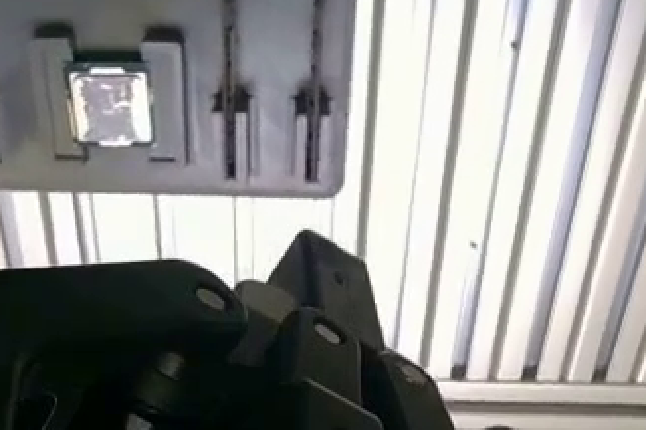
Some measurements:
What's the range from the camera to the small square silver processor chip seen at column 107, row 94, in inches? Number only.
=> 13.2
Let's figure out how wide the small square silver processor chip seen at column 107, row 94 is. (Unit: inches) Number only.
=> 1.4
